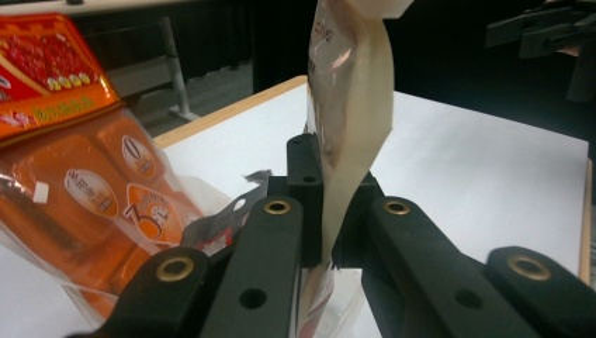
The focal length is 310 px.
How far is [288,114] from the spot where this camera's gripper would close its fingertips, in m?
0.467

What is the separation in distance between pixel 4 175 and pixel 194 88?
240.0cm

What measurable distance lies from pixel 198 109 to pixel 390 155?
182.7 centimetres

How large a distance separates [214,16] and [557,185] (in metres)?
2.475

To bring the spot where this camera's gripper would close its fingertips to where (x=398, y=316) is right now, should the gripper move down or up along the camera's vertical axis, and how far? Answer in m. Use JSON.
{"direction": "down", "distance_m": 0.037}

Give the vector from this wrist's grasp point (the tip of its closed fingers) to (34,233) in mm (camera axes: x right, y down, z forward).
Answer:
(-131, 35, 37)

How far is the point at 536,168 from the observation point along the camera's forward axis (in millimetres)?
434

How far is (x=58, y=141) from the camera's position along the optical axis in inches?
7.04

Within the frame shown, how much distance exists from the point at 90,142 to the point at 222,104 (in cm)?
198.7

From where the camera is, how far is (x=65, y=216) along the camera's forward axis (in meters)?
0.158

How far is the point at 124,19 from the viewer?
1.157 metres

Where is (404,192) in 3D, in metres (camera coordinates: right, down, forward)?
(0.135, 0.029, 0.389)

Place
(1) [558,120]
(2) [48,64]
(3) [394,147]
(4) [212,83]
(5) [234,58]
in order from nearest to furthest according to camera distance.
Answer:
(2) [48,64] → (3) [394,147] → (1) [558,120] → (4) [212,83] → (5) [234,58]

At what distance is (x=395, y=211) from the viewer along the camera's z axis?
0.078m

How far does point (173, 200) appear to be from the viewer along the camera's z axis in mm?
257

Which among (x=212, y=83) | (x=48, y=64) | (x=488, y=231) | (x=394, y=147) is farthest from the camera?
(x=212, y=83)

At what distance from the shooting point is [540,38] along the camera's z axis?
0.961 feet

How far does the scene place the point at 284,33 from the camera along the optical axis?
1455 millimetres

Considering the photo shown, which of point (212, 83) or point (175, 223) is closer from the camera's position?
point (175, 223)

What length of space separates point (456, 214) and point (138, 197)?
1.094 feet

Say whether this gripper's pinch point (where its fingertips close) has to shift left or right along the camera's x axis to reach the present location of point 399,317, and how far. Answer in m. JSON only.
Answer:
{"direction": "right", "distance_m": 0.017}

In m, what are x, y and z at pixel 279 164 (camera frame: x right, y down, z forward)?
(-0.027, -0.007, 0.435)

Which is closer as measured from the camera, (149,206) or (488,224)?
(149,206)

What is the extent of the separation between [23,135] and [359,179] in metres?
0.184

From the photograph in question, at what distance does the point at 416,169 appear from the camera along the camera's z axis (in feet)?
1.408

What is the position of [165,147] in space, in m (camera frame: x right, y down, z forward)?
(-0.211, -0.035, 0.484)

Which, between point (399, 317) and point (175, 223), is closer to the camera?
point (399, 317)
